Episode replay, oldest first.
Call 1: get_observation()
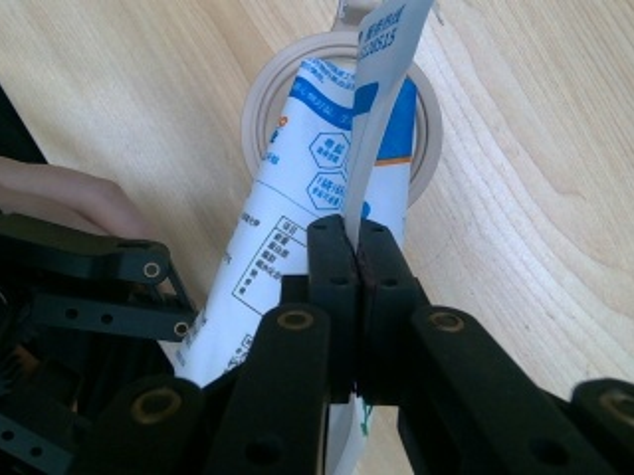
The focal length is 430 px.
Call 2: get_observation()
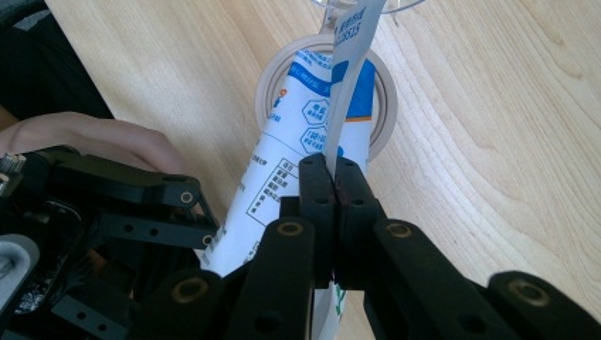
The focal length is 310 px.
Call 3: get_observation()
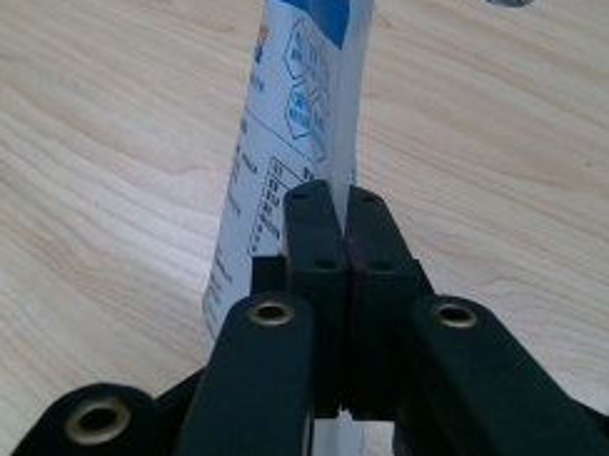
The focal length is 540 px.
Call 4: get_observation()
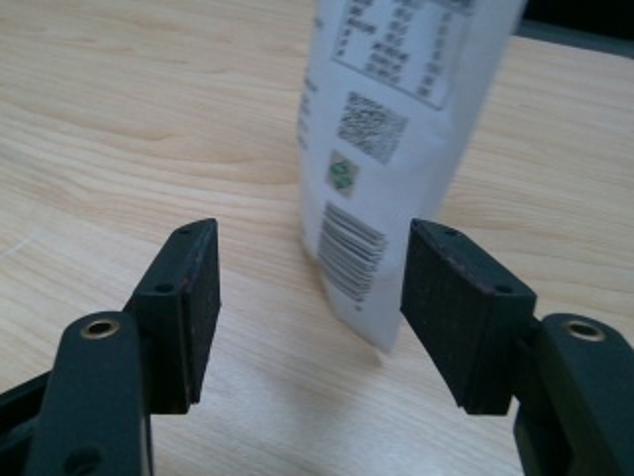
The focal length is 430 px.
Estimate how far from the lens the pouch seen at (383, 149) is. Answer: about 0.131 meters
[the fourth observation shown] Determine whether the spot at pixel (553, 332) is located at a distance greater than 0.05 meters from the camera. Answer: yes
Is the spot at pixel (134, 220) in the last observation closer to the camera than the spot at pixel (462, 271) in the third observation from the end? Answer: yes
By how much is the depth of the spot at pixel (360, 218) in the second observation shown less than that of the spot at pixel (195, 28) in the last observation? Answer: 0.298 meters
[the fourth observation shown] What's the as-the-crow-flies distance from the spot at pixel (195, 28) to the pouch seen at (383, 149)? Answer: about 0.323 meters
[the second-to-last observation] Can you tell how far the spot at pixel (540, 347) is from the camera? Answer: about 0.240 meters
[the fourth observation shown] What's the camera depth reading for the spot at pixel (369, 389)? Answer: about 0.153 meters
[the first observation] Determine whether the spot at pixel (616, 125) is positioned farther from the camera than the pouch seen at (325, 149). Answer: yes
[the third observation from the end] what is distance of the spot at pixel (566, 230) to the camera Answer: about 0.267 meters
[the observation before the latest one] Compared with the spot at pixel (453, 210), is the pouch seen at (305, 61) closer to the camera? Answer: yes
